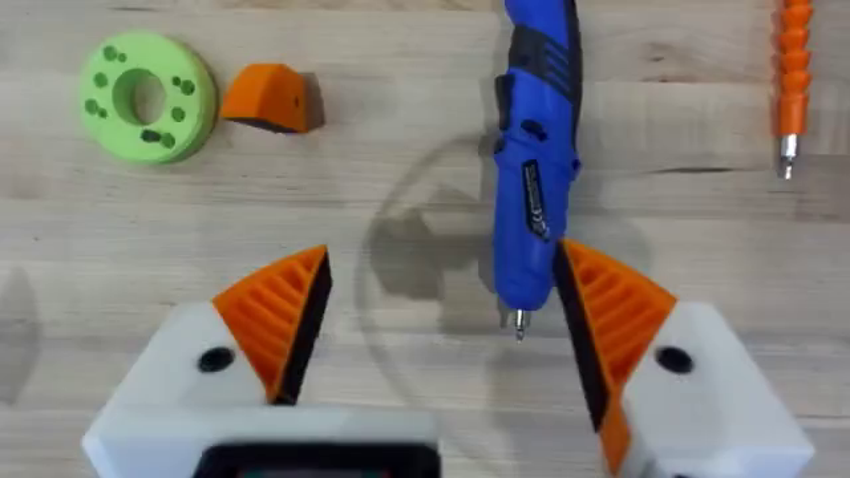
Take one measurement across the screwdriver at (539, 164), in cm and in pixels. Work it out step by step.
Real size ≈ 5.1 cm
Endpoints: (495, 164), (576, 165)
Apparent size = sqrt((576 - 495)^2 + (165 - 164)^2) = 81 px
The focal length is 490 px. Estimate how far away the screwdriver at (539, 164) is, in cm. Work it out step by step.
Depth = focal length * real size / apparent size = 490 * 5.1 / 81 = 30.9 cm
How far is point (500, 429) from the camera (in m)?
0.361
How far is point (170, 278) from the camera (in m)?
0.365
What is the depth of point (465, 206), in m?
0.346
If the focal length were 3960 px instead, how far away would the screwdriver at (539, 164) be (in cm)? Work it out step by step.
Depth = focal length * real size / apparent size = 3960 * 5.1 / 81 = 249.3 cm
